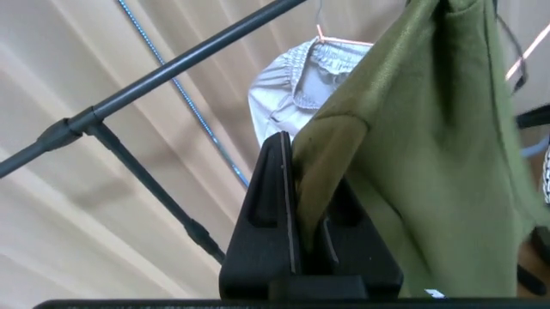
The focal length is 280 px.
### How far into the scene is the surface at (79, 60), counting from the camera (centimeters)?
51.8 cm

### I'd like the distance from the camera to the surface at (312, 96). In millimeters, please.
544 mm

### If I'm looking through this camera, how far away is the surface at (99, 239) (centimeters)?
73.1 cm

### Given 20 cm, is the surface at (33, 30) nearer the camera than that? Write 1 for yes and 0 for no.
0

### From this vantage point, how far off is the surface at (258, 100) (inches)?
24.9 in

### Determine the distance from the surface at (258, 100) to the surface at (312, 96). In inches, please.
5.6 in

